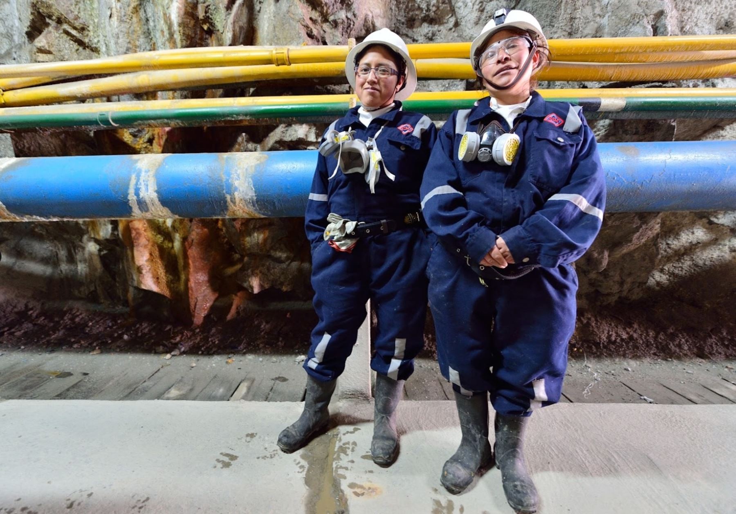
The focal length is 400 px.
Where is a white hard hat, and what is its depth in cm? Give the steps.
Position in the image: (506, 24)
Edge pixels: (470, 45), (536, 18)
Size in the image = √((536 − 470)² + (45 − 18)²) = 71 px
Physical size ≈ 21.6 cm
Distance from the camera = focal length × physical size ÷ size in the image = 400 × 21.6 ÷ 71 = 121.7 cm
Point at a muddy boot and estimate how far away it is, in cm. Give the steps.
Position in the image: (469, 443)
Edge pixels: (458, 492), (479, 394)
Size in the image = √((479 − 458)² + (492 − 394)²) = 100 px
Physical size ≈ 34.8 cm
Distance from the camera = focal length × physical size ÷ size in the image = 400 × 34.8 ÷ 100 = 139.2 cm
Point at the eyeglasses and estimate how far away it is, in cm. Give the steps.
Position in the image: (506, 46)
Edge pixels: (478, 59), (530, 39)
Size in the image = √((530 − 478)² + (59 − 39)²) = 56 px
Physical size ≈ 17.1 cm
Distance from the camera = focal length × physical size ÷ size in the image = 400 × 17.1 ÷ 56 = 122.1 cm
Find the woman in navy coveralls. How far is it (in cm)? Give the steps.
Position in the image: (369, 241)
Edge pixels: (375, 462), (387, 29)
Size in the image = √((387 − 375)² + (462 − 29)²) = 433 px
Physical size ≈ 153.6 cm
Distance from the camera = focal length × physical size ÷ size in the image = 400 × 153.6 ÷ 433 = 141.9 cm
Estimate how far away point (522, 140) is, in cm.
120.7
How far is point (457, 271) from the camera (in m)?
1.278
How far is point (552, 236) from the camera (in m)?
1.084
